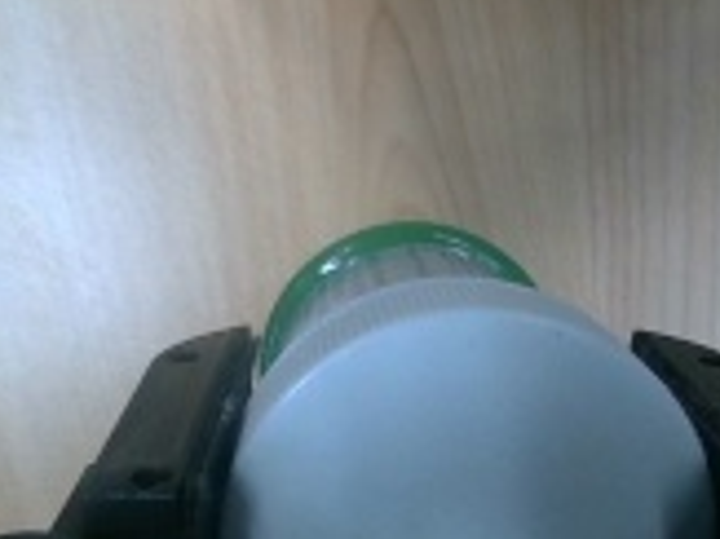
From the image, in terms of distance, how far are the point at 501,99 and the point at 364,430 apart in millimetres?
169

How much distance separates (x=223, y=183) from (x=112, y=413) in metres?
0.06

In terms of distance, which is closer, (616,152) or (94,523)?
(94,523)

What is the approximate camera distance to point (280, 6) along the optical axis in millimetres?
225

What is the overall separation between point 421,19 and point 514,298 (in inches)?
6.31

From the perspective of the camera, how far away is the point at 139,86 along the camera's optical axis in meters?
0.23

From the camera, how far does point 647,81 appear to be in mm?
235

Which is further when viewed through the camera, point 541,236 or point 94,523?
point 541,236

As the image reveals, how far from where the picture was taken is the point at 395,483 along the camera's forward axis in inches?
2.97

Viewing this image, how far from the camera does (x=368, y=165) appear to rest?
232 millimetres

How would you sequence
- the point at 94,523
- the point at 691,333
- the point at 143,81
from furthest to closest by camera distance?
the point at 691,333
the point at 143,81
the point at 94,523

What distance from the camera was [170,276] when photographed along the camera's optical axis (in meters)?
0.23

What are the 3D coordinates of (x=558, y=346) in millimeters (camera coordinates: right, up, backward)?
(16, -6, -76)

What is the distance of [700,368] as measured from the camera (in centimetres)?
9.5

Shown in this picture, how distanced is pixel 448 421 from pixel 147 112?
0.17m

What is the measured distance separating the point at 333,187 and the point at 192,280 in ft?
0.13

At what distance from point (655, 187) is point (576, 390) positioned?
0.17 metres

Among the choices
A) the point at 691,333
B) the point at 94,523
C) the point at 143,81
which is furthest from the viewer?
the point at 691,333

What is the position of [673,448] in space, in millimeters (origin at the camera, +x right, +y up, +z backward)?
(25, -15, -77)

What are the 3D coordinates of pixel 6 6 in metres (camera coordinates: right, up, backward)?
(-0.079, 0.059, -0.221)

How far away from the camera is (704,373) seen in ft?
0.31

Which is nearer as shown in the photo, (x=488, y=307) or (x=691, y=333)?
(x=488, y=307)

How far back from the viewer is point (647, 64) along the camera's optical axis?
0.767ft
